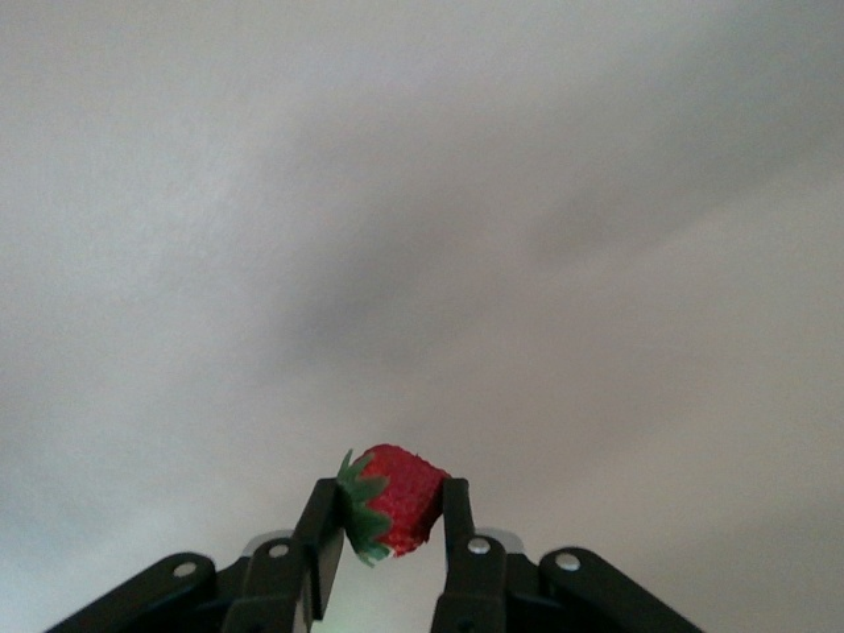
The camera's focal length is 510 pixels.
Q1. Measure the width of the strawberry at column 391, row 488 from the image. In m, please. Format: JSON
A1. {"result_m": 0.03}

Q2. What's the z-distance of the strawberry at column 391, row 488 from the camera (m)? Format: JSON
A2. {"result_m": 0.14}

